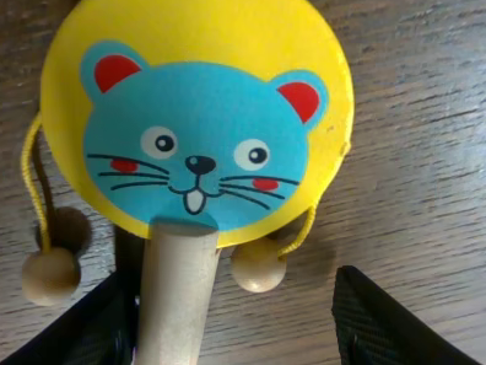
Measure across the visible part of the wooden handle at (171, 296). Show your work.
True span ≈ 1.3 cm
Opposite edges: (141, 293), (209, 301)
Apparent span = sqrt((209 - 141)^2 + (301 - 293)^2) = 68 px
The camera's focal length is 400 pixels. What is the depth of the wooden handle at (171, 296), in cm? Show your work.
Distance from the camera = focal length * true span / apparent span = 400 * 1.3 / 68 = 7.6 cm
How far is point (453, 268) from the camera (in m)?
0.102
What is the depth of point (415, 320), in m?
0.067
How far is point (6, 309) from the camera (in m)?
0.102
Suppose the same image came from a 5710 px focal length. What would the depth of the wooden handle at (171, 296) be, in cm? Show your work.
Distance from the camera = focal length * true span / apparent span = 5710 * 1.3 / 68 = 109.2 cm
